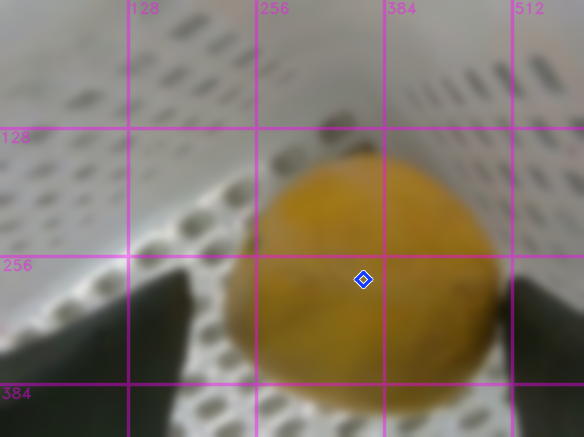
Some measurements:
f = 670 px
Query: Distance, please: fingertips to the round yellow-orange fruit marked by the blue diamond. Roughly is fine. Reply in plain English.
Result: I'd put it at 1 inch.
